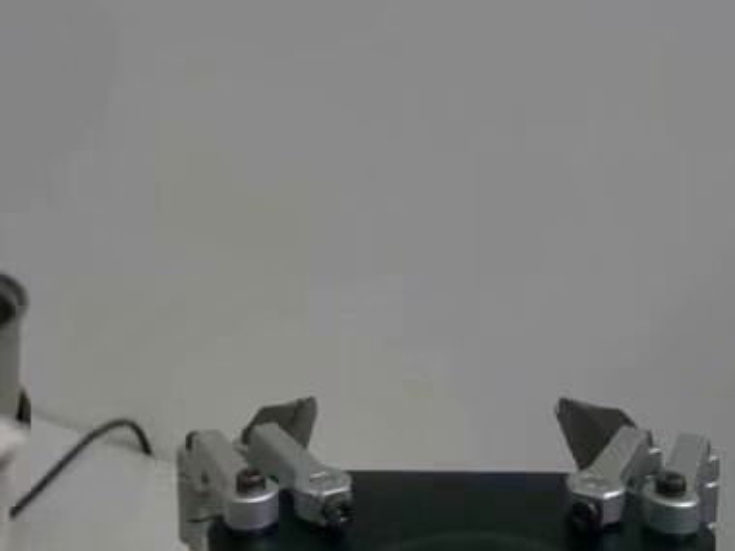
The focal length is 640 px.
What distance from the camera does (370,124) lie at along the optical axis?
499mm

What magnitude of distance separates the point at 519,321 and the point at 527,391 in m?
0.055

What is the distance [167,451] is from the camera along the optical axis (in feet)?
2.108

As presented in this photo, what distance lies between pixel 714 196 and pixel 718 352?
0.108 m

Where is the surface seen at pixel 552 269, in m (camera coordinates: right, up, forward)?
(0.135, 0.004, 0.461)

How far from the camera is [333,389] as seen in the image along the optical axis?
1.814 ft

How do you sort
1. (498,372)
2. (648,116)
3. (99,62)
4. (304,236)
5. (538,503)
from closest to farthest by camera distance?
1. (538,503)
2. (648,116)
3. (498,372)
4. (304,236)
5. (99,62)

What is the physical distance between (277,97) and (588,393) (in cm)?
33.8

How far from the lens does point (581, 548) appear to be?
0.135 m

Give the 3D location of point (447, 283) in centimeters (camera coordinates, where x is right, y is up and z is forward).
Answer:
(6.3, -0.6, 49.6)

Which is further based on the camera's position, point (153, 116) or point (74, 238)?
point (74, 238)

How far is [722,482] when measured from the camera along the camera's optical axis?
1.451 feet

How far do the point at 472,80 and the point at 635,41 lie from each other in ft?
0.369

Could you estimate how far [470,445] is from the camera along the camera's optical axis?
512mm

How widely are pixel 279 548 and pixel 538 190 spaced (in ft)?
1.207

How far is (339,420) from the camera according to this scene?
55.7cm

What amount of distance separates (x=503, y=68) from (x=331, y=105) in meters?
0.140

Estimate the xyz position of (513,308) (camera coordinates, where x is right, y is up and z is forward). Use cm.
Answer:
(11.0, -2.5, 47.8)

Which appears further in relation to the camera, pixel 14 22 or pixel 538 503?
pixel 14 22

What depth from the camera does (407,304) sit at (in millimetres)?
513

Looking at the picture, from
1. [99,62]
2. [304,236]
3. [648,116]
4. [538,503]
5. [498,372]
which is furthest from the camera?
[99,62]

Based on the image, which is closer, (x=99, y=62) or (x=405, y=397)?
(x=405, y=397)

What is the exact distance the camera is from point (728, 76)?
39.2 cm
